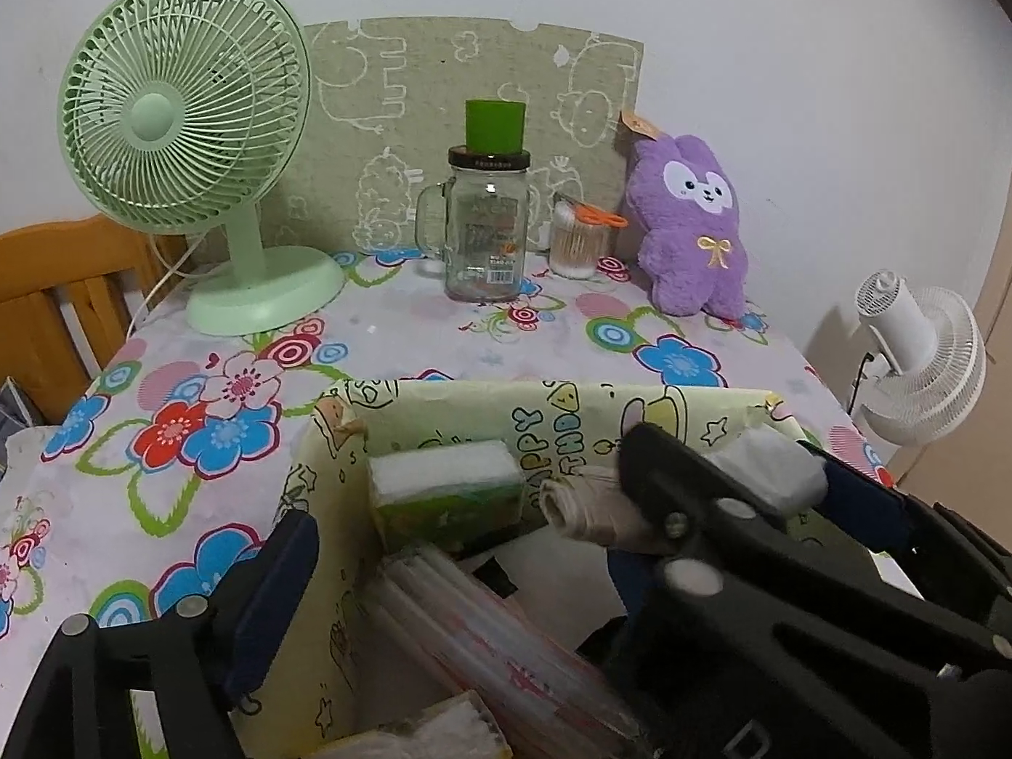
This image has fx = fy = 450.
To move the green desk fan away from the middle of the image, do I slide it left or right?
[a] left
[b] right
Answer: [a] left
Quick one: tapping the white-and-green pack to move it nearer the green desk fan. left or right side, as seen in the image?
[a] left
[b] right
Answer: [b] right
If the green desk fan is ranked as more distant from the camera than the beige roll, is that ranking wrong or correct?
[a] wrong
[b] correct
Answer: [b] correct
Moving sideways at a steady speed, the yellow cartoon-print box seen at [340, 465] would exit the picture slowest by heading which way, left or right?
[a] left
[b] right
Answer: [b] right
